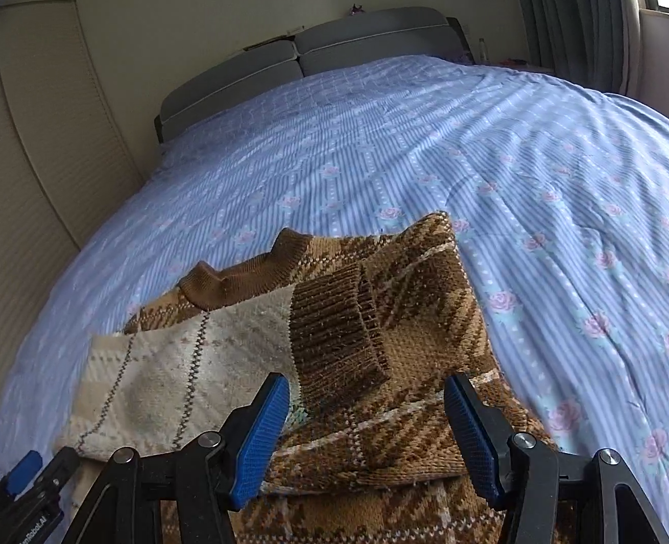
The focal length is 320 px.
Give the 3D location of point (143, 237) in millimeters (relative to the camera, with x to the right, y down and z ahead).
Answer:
(-362, -70, 514)

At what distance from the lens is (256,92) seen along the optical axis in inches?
58.60

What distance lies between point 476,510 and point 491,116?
544 mm

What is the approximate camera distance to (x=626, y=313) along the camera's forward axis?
0.458 ft

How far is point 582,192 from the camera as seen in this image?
0.23 metres

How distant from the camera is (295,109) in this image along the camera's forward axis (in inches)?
40.23

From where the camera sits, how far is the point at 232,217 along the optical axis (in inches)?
15.49

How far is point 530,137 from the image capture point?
34.3 cm

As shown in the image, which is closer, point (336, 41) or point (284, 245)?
point (284, 245)

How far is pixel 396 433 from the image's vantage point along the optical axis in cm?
13.2

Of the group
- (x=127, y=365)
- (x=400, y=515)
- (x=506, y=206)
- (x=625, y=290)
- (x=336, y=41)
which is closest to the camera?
(x=400, y=515)

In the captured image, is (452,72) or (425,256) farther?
(452,72)

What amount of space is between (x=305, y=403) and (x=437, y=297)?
0.09 meters

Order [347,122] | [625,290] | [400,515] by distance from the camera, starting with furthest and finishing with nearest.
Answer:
[347,122] → [625,290] → [400,515]

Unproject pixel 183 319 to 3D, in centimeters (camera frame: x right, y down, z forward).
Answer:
(-14.1, 4.1, 26.6)

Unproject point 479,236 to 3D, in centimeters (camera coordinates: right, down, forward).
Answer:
(11.6, -3.0, 23.5)

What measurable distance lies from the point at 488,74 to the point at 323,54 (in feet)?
3.07

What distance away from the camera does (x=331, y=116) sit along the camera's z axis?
694mm

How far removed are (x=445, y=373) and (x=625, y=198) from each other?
0.889 feet

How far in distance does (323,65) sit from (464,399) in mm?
1784

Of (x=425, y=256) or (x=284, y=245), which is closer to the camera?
(x=425, y=256)

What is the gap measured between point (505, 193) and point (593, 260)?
114 millimetres

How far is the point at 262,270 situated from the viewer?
0.27m
